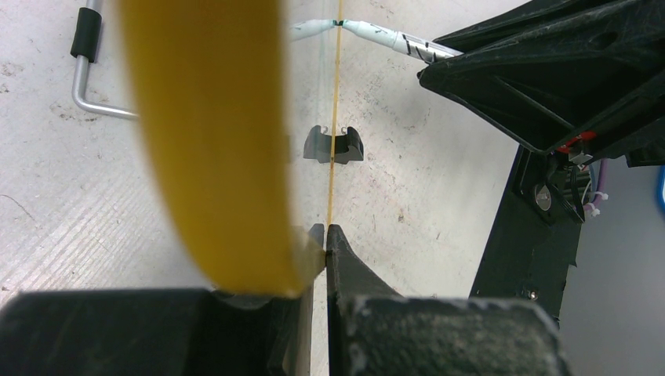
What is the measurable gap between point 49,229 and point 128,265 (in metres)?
0.039

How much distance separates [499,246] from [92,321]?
34.6 centimetres

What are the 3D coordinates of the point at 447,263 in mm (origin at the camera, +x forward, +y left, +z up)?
(286, -99, -60)

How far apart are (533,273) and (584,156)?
0.690 ft

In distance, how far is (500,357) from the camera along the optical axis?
0.030 m

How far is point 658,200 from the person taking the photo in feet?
1.732

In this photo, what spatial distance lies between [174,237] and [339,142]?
11.8 cm

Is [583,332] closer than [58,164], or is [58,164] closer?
[58,164]

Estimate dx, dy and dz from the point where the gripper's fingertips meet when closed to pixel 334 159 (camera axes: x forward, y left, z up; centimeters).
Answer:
(9.2, -0.8, 4.0)

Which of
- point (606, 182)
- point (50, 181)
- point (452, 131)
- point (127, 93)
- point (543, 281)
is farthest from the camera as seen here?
point (606, 182)

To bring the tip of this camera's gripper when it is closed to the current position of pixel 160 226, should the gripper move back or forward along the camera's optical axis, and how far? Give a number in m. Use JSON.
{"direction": "forward", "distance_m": 0.035}

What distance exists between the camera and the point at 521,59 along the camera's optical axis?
15.2 cm

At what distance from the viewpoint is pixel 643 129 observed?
0.149m

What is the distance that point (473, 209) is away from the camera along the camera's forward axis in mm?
313

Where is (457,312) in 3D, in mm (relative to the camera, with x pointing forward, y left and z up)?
(33, -12, -12)

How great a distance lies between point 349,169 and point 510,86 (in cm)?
11.9

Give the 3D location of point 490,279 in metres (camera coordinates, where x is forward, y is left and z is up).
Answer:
(0.309, -0.147, -0.080)

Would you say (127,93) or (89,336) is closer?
(89,336)

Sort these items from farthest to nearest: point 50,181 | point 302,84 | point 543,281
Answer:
point 543,281
point 302,84
point 50,181

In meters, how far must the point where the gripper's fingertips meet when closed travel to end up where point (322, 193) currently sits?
0.090

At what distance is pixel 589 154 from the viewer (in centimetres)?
17.0

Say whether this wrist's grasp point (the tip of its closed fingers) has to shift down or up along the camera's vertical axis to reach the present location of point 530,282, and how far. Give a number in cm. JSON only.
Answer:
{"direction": "down", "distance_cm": 7.3}

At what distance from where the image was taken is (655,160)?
307 mm

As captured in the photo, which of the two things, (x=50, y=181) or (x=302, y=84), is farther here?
(x=302, y=84)

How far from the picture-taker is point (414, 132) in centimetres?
29.1

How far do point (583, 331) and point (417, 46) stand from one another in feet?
1.235

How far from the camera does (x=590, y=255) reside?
402mm
